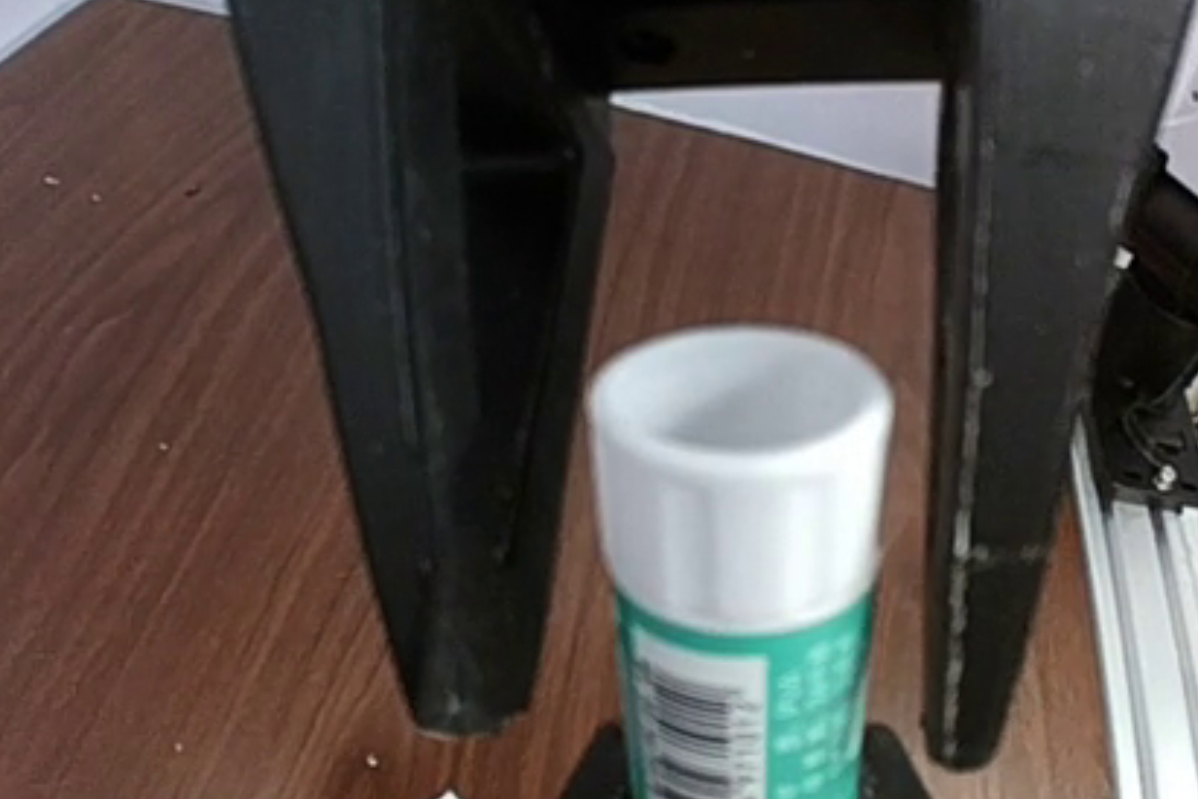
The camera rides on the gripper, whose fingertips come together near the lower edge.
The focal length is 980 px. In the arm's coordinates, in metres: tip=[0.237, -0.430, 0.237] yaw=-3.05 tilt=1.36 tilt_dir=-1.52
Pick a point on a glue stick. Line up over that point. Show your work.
Glue stick: at (738, 435)
Going straight down, the gripper lands at: (744, 768)
Offset right in the image ≈ -0.012 m
Offset up in the image ≈ -0.005 m, after correcting for the viewing angle (in raw pixels, the point is above the landing spot)
Image right, in the arm's axes = (cos(yaw), sin(yaw)) = (cos(-3.05), sin(-3.05)) = (-0.996, -0.091)
Image up, in the arm's axes = (-sin(yaw), cos(yaw)) = (0.091, -0.996)
Move = offset right * image right + offset up * image up = -0.012 * (-0.996, -0.091) + (-0.005) * (0.091, -0.996) = (0.011, 0.006) m
Target = tip + move = (0.237, -0.430) + (0.011, 0.006) = (0.248, -0.424) m
Distance to move = sqrt(0.011^2 + 0.006^2) = 0.013 m
Lined up to begin with (within 0.02 m)? 0.013 < 0.02, so yes
